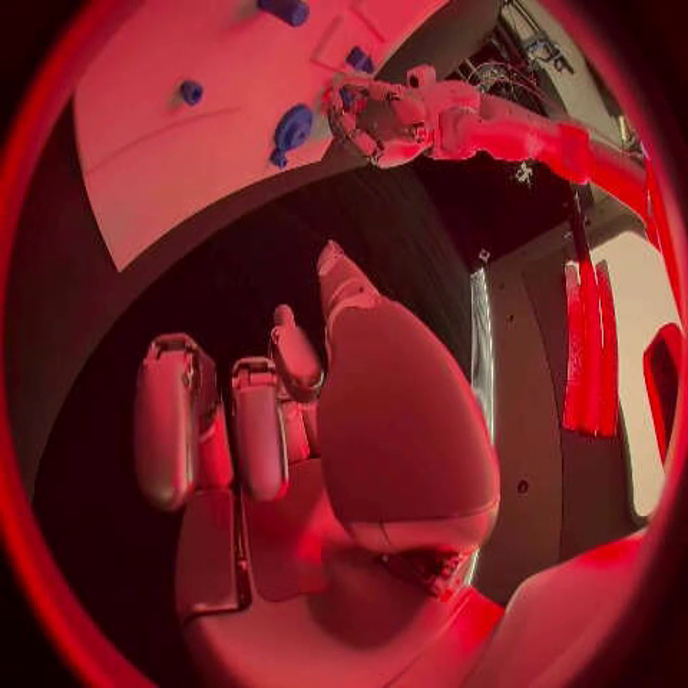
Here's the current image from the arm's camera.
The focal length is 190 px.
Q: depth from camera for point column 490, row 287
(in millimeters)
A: About 2220 mm from the camera.
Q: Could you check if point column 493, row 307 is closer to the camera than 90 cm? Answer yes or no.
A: no
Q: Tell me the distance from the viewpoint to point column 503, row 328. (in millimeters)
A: Roughly 1813 mm.
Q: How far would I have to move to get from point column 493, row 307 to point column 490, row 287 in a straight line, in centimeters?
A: I get 32.5 cm.
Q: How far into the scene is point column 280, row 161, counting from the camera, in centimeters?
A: About 22.6 cm from the camera.
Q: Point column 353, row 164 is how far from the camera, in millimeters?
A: Somewhere near 587 mm.
